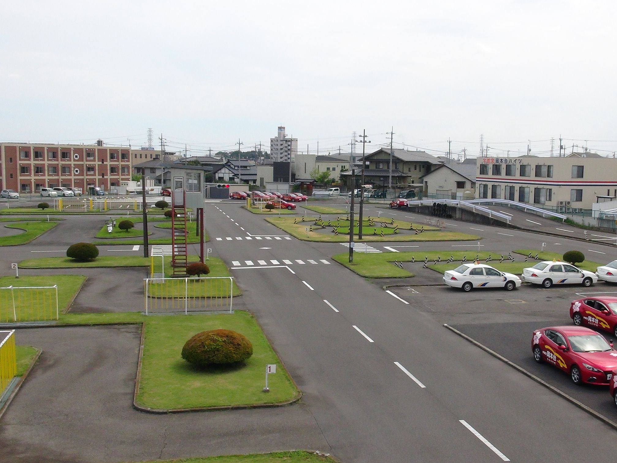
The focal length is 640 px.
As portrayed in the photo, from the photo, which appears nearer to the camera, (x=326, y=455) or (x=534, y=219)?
(x=326, y=455)

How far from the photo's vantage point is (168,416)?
54.5ft

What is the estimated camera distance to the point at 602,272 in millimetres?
36380

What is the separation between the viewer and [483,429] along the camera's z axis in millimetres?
15773

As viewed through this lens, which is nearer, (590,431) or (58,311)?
(590,431)

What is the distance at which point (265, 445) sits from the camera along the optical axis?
14880 mm

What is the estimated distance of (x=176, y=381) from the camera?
62.9 feet

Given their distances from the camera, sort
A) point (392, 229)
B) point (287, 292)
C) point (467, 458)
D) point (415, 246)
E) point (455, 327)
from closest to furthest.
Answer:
1. point (467, 458)
2. point (455, 327)
3. point (287, 292)
4. point (415, 246)
5. point (392, 229)

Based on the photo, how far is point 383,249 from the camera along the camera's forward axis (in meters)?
50.3

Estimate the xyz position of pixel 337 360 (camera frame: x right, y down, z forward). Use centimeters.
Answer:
(98, 438, 2149)

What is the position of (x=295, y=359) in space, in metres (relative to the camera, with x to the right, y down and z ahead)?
(-0.42, 4.35, 21.75)

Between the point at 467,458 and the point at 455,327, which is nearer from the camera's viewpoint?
the point at 467,458

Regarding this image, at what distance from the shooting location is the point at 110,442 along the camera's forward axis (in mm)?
15026

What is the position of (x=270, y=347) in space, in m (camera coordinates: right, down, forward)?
(-1.33, 4.16, 22.97)

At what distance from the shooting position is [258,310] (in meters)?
29.1

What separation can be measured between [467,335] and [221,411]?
11636 mm

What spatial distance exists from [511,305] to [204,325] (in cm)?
1483

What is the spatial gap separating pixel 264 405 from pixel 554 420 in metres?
7.71

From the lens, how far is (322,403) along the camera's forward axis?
17586 mm

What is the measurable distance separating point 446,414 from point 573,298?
18793 millimetres

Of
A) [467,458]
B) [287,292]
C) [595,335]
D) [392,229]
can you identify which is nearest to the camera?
[467,458]

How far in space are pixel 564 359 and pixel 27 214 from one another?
222 feet

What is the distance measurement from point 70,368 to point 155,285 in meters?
12.6
